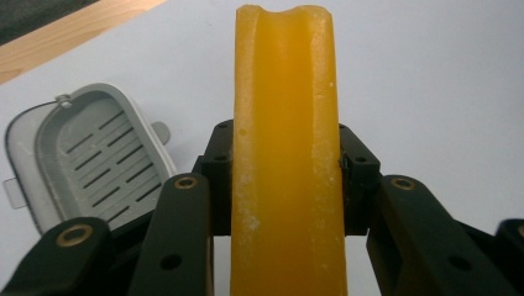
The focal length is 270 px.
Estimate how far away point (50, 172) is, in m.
0.195
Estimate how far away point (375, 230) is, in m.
0.079
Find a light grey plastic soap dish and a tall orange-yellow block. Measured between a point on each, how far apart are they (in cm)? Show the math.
Light grey plastic soap dish: pixel (93, 167), depth: about 20.4 cm
Tall orange-yellow block: pixel (288, 258), depth: about 7.4 cm
Gap in the image plane: about 13.7 cm
Depth gap = 20.4 - 7.4 = 13.0 cm
Total distance = sqrt(gap in the image plane^2 + depth gap^2) = sqrt(13.7^2 + 13.0^2) = 18.9 cm
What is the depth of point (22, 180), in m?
0.177
